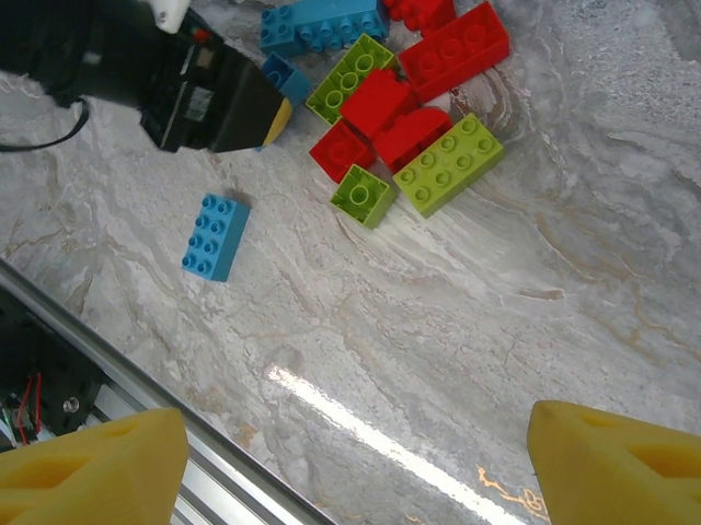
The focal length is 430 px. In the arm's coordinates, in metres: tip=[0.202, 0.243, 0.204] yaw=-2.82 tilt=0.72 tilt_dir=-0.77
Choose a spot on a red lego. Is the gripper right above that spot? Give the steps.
Red lego: at (471, 44)
Going straight down, the gripper lands at: (471, 370)
Gap right in the image ~ 0.019 m
Gap up in the image ~ 0.201 m
Image right, in the arm's axes = (cos(yaw), sin(yaw)) = (cos(-2.82), sin(-2.82)) = (-0.949, -0.316)
Image up, in the arm's axes = (-sin(yaw), cos(yaw)) = (0.316, -0.949)
Move = gap right * image right + gap up * image up = 0.019 * (-0.949, -0.316) + 0.201 * (0.316, -0.949) = (0.045, -0.197) m
Target = tip + move = (0.202, 0.243) + (0.045, -0.197) = (0.247, 0.046) m
Distance to move = sqrt(0.045**2 + (-0.197)**2) = 0.202 m
Lined up (within 0.02 m)? 0.202 >= 0.02, so no
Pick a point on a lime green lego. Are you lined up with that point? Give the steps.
Lime green lego: at (468, 150)
Going straight down, the gripper lands at: (471, 370)
Gap right in the image ~ 0.011 m
Gap up in the image ~ 0.133 m
Image right, in the arm's axes = (cos(yaw), sin(yaw)) = (cos(-2.82), sin(-2.82)) = (-0.949, -0.316)
Image up, in the arm's axes = (-sin(yaw), cos(yaw)) = (0.316, -0.949)
Move = gap right * image right + gap up * image up = 0.011 * (-0.949, -0.316) + 0.133 * (0.316, -0.949) = (0.032, -0.130) m
Target = tip + move = (0.202, 0.243) + (0.032, -0.130) = (0.234, 0.113) m
Distance to move = sqrt(0.032**2 + (-0.130)**2) = 0.134 m
Lined up (within 0.02 m)? 0.134 >= 0.02, so no
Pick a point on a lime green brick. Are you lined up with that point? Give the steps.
Lime green brick: at (364, 196)
Going straight down, the gripper lands at: (471, 370)
Gap right in the image ~ -0.061 m
Gap up in the image ~ 0.116 m
Image right, in the arm's axes = (cos(yaw), sin(yaw)) = (cos(-2.82), sin(-2.82)) = (-0.949, -0.316)
Image up, in the arm's axes = (-sin(yaw), cos(yaw)) = (0.316, -0.949)
Move = gap right * image right + gap up * image up = -0.061 * (-0.949, -0.316) + 0.116 * (0.316, -0.949) = (0.095, -0.091) m
Target = tip + move = (0.202, 0.243) + (0.095, -0.091) = (0.297, 0.152) m
Distance to move = sqrt(0.095**2 + (-0.091)**2) = 0.132 m
Lined up (within 0.02 m)? 0.132 >= 0.02, so no
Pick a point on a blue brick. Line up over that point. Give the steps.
Blue brick: at (220, 224)
Going straight down, the gripper lands at: (471, 370)
Gap right in the image ~ -0.174 m
Gap up in the image ~ 0.108 m
Image right, in the arm's axes = (cos(yaw), sin(yaw)) = (cos(-2.82), sin(-2.82)) = (-0.949, -0.316)
Image up, in the arm's axes = (-sin(yaw), cos(yaw)) = (0.316, -0.949)
Move = gap right * image right + gap up * image up = -0.174 * (-0.949, -0.316) + 0.108 * (0.316, -0.949) = (0.199, -0.048) m
Target = tip + move = (0.202, 0.243) + (0.199, -0.048) = (0.401, 0.195) m
Distance to move = sqrt(0.199**2 + (-0.048)**2) = 0.205 m
Already lined up (within 0.02 m)? 0.205 >= 0.02, so no
